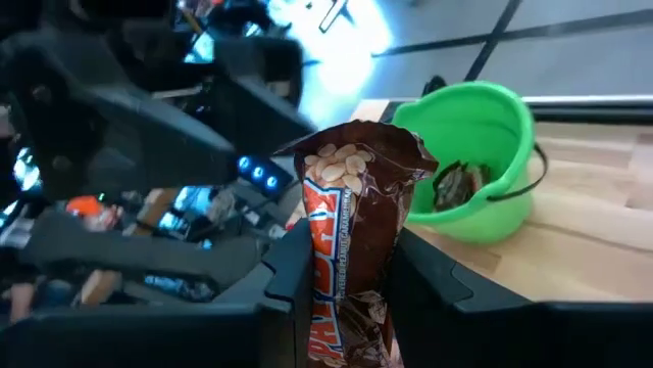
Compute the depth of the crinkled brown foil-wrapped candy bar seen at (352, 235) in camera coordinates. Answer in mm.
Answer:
about 77 millimeters
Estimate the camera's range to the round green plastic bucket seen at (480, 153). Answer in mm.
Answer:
about 413 millimeters
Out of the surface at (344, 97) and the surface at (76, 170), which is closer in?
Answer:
the surface at (76, 170)
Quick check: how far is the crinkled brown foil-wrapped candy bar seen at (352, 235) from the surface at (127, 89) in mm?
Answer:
about 93 millimeters
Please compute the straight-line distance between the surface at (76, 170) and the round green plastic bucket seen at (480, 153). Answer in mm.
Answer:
about 410 millimeters
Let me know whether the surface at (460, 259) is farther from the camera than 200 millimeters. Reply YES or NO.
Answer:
YES
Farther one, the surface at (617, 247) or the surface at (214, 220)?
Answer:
the surface at (214, 220)
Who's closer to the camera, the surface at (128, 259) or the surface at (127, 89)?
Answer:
the surface at (127, 89)
